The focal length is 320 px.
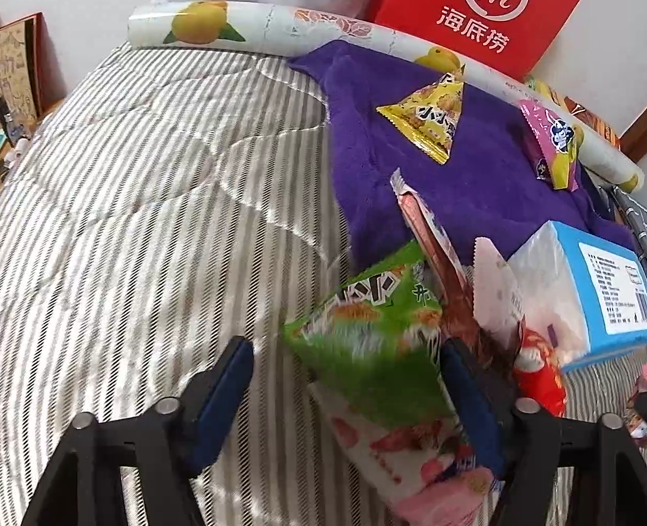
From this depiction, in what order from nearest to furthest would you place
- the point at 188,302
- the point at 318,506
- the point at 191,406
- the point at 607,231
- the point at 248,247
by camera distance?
the point at 191,406 < the point at 318,506 < the point at 188,302 < the point at 248,247 < the point at 607,231

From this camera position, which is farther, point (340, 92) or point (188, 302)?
point (340, 92)

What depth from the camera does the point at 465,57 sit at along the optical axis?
276 mm

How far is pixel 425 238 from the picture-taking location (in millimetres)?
132

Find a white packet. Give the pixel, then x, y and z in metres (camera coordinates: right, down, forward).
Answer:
(495, 293), at (0.085, 0.015, 0.143)

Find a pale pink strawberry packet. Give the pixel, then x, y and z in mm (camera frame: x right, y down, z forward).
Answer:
(404,464), at (32, 85, 111)

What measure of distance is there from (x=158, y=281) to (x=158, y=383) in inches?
2.01

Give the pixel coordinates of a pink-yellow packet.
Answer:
[553, 142]

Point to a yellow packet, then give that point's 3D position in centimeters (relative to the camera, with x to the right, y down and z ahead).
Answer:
(430, 116), at (8.6, -11.9, 23.0)

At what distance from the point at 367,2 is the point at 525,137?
249 mm

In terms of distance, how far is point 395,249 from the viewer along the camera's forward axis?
0.542 feet

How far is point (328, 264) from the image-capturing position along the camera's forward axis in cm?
17.6

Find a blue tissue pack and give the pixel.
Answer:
(607, 293)

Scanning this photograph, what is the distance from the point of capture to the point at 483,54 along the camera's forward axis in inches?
11.92

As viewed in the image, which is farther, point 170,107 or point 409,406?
point 170,107

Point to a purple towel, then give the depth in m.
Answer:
(456, 178), 0.240 m

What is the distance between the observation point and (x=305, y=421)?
0.132 m

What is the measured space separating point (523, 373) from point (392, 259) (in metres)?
0.089

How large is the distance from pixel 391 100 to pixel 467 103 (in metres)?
0.105

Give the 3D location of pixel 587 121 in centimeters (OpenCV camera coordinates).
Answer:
(49.4, -26.9, 40.4)

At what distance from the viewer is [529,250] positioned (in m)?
0.180

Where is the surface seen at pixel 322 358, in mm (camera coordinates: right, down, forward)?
(-1, 40, 129)

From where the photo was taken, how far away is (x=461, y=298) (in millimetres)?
135
